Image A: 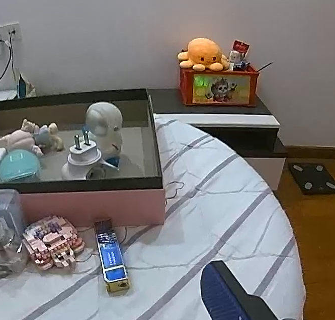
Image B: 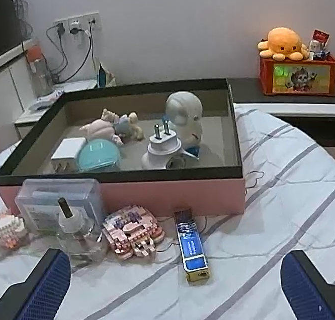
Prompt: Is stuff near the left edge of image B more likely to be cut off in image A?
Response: yes

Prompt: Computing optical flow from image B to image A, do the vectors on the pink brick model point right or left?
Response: left

